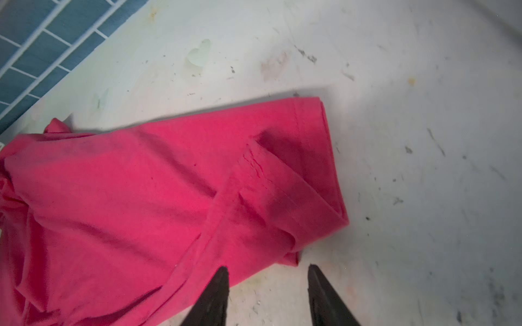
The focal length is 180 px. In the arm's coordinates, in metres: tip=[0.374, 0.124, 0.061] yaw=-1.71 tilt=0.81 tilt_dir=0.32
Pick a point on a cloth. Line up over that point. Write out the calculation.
Cloth: pixel (134, 207)
Going straight down, the gripper lands at: (287, 258)
Offset right in the picture ≈ -0.160 m
Offset up in the picture ≈ 0.037 m
Picture right, in the arm's axes = (cos(yaw), sin(yaw)) = (cos(-1.71), sin(-1.71)) = (-0.139, -0.990)
Picture up, in the arm's axes = (-sin(yaw), cos(yaw)) = (0.990, -0.139)
Move = offset right × picture right + offset up × picture up = -0.160 × (-0.139, -0.990) + 0.037 × (0.990, -0.139) = (0.059, 0.153) m
Goal = tip + move = (0.374, 0.124) + (0.059, 0.153) = (0.433, 0.277) m
Distance to move = √(0.059² + 0.153²) = 0.164 m
Lined up already (within 0.02 m)? 0.164 ≥ 0.02, so no
